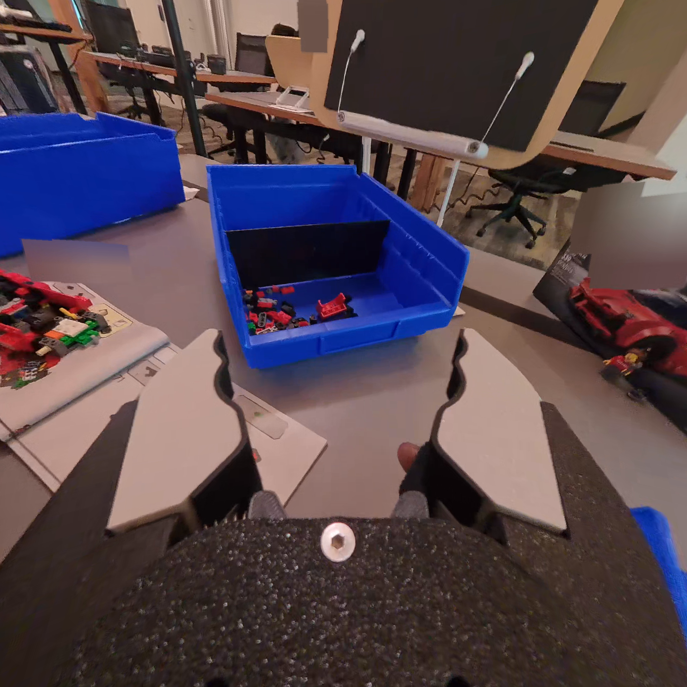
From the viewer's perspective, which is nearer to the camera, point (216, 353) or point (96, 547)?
point (96, 547)

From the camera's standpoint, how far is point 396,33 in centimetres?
35.4

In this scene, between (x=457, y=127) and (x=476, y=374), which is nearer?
(x=476, y=374)

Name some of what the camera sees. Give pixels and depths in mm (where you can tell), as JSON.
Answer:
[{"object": "booklet", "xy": [120, 365], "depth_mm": 251}, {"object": "blue bin", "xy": [420, 316], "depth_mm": 275}, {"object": "half-built red car", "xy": [40, 316]}]

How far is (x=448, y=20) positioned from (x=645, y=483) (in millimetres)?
507

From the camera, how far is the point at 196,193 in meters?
0.563

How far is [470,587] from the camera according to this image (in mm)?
45

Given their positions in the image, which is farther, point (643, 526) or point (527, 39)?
point (527, 39)

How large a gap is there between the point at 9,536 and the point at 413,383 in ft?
0.972

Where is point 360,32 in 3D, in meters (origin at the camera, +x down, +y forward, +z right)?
(-0.395, 0.367, 0.021)

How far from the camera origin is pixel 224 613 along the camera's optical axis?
0.138 feet

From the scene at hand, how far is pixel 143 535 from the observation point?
5.4 centimetres

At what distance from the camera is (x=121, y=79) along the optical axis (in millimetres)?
2362

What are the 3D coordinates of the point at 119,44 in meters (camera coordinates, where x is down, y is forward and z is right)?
(-3.552, 3.424, -2.659)

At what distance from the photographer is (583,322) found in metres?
0.360

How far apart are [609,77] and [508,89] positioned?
5653 millimetres

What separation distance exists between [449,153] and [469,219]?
256.7 cm

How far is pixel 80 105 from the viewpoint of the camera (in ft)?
9.898
